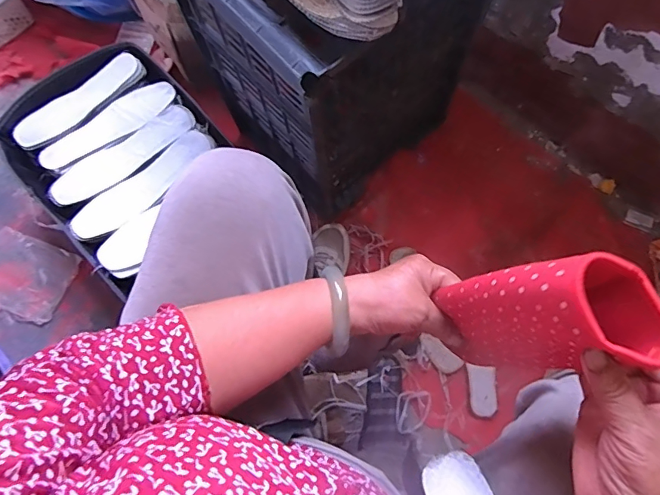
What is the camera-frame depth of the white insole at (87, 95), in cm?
77.8
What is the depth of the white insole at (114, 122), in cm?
76.2
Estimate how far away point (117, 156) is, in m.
0.729
